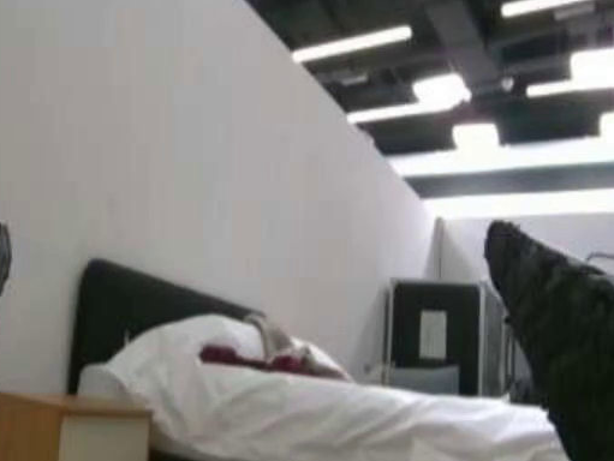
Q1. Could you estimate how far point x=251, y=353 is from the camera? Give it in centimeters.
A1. Somewhere near 223.8 centimeters.

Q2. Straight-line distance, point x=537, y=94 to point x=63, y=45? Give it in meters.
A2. 5.505 meters or so.

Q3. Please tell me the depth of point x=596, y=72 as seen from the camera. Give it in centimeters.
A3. I'd estimate 605.2 centimeters.

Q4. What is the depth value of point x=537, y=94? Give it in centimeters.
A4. Close to 651.3 centimeters.

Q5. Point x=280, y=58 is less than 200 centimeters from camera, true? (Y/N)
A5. N

